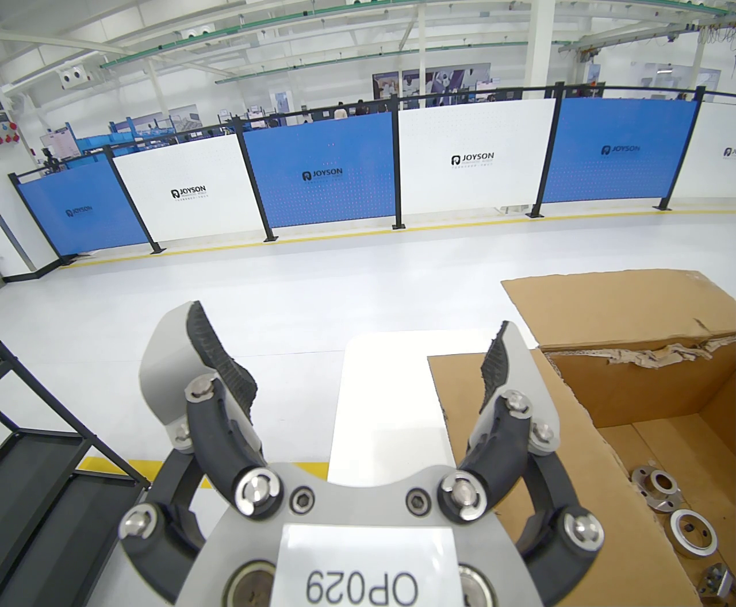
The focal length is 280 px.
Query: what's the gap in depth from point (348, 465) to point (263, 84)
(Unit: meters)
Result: Approx. 7.16 m.
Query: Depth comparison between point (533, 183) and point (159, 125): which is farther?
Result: Point (159, 125).
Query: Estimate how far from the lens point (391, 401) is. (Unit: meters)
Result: Approx. 0.45 m.
